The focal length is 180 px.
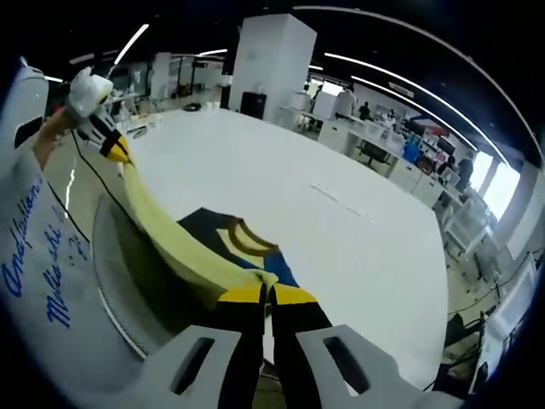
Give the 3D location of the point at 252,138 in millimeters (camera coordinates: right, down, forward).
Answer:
(-99, -395, 1020)

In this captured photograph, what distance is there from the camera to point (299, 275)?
0.385 metres

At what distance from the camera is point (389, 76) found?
3.451m

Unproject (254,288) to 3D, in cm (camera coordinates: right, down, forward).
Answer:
(-0.9, 5.0, 10.0)

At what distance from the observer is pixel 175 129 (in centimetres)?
100.2

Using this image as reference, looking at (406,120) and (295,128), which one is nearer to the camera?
(295,128)

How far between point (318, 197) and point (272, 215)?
8.66 inches

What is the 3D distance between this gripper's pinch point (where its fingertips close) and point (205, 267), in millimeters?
73

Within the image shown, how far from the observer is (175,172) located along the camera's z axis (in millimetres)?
616

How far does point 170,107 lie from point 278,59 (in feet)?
12.360

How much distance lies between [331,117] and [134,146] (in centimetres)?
254.4

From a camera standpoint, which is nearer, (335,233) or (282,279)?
(282,279)

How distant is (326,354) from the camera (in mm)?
45

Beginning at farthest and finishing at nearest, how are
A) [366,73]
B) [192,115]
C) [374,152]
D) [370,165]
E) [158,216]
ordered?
[366,73], [370,165], [374,152], [192,115], [158,216]

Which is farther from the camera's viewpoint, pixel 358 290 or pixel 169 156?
pixel 169 156

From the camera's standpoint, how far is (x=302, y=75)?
9.049 feet

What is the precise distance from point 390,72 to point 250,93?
12.290ft

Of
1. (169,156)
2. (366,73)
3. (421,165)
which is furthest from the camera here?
(366,73)

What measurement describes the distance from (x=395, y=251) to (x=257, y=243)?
0.471 meters

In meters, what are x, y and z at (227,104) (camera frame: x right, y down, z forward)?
(-0.840, -2.046, 3.202)

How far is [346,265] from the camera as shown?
428 mm

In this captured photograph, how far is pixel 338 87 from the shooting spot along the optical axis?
4.007m

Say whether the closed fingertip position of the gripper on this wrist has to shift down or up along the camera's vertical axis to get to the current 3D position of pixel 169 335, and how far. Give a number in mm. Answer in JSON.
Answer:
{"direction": "down", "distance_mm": 181}

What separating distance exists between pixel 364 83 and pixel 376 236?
680.9cm

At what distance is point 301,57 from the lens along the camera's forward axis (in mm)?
2453

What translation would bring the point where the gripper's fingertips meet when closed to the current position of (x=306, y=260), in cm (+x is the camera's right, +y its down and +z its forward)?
(8.0, 8.1, 29.6)

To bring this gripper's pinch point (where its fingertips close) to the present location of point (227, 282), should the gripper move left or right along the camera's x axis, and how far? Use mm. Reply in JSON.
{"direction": "left", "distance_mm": 47}
